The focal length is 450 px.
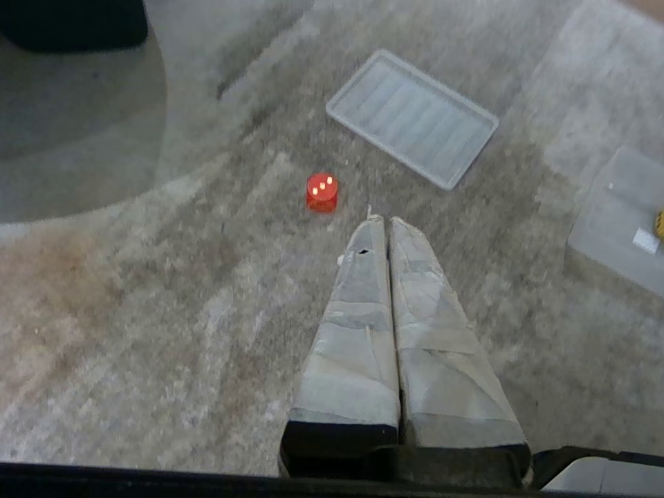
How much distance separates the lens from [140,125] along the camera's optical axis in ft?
2.62

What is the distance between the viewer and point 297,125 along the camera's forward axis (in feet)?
2.65

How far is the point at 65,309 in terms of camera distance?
26.77 inches

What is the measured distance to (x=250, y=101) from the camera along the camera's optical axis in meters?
0.82

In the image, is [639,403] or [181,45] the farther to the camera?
[181,45]

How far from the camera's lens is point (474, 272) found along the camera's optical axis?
72.2 cm

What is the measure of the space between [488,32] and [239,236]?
0.65 m

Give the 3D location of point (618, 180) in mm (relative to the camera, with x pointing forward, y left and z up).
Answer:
(784, -508, 121)

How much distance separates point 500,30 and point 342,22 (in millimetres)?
324

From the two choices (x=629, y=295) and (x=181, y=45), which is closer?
(x=629, y=295)

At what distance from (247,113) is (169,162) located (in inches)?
6.47

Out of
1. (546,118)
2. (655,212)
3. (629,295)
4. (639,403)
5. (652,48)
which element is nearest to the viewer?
(639,403)

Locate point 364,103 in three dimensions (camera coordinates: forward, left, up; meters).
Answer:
(0.826, -0.059, 0.267)

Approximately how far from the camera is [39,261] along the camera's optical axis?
0.71m

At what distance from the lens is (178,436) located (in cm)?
62.3

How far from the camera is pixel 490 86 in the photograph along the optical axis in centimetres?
85.6

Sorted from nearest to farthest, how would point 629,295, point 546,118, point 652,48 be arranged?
point 629,295, point 546,118, point 652,48

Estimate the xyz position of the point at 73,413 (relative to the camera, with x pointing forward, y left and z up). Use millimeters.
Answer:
(630, 363, -232)

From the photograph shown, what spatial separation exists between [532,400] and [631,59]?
0.72 m

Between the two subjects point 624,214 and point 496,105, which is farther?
point 496,105

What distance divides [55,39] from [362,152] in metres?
0.58

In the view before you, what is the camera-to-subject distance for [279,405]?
2.100 ft

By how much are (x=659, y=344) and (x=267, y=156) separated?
709 millimetres
